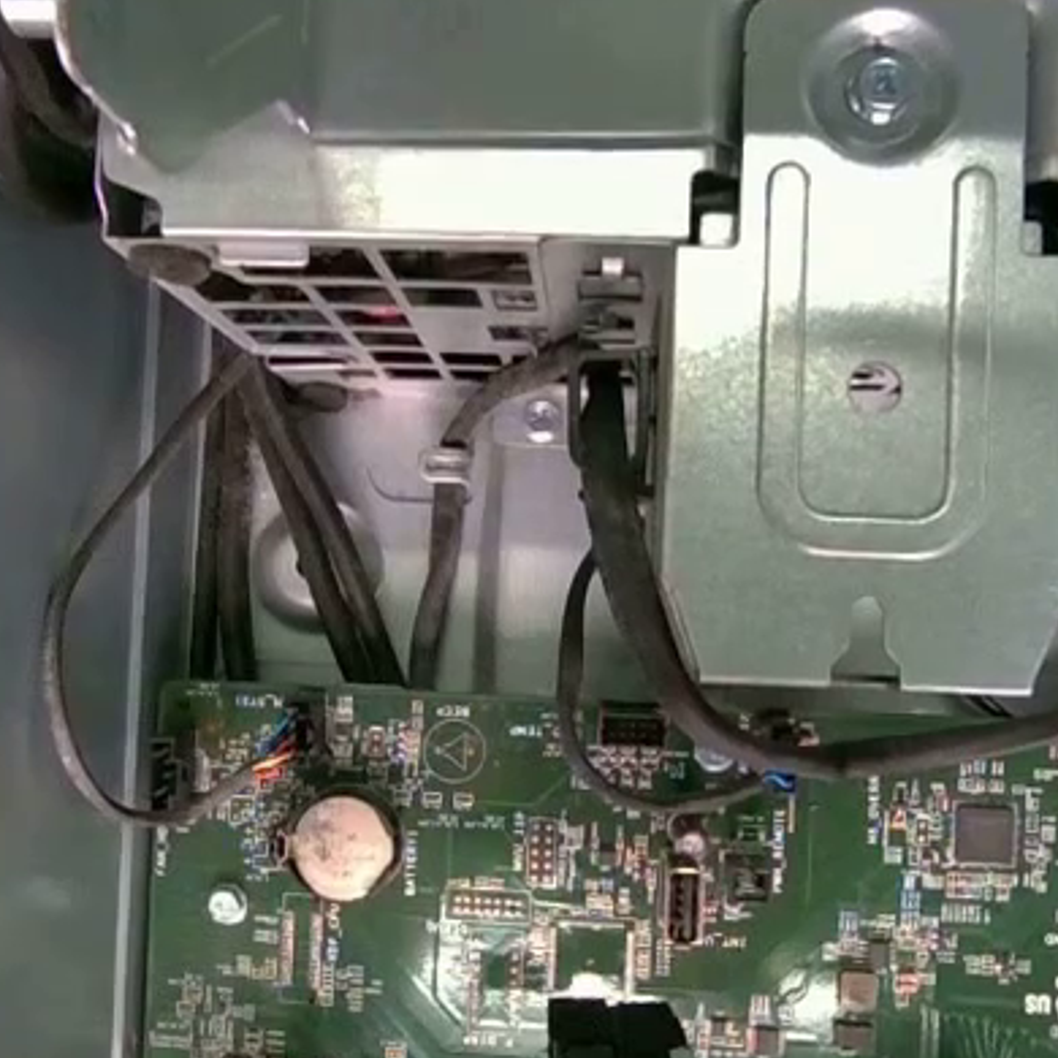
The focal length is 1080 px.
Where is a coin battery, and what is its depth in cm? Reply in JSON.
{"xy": [340, 842], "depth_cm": 20.5}
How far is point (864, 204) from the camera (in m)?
0.127
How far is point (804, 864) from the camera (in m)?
0.206
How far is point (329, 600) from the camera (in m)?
0.222
